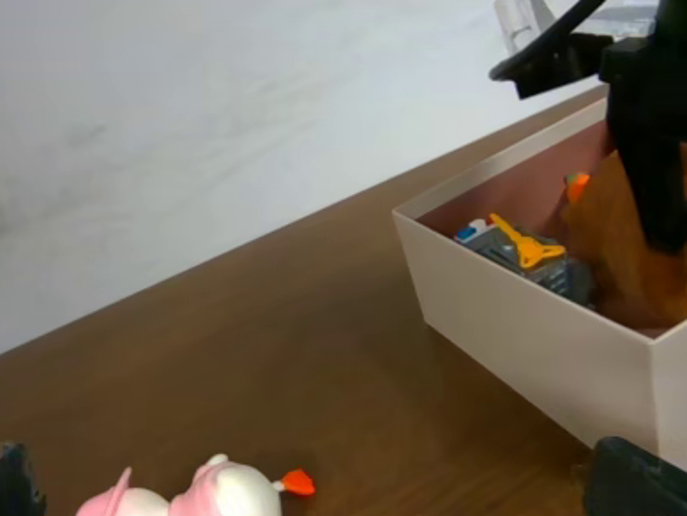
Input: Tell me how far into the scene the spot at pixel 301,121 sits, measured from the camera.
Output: 60.6 cm.
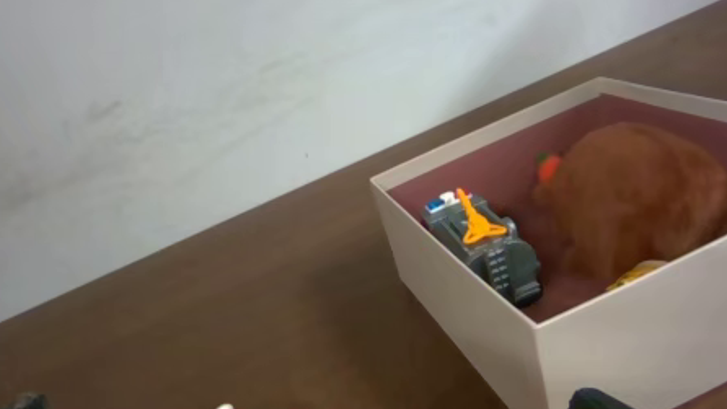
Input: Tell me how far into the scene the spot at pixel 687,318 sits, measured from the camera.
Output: 24.1 cm.
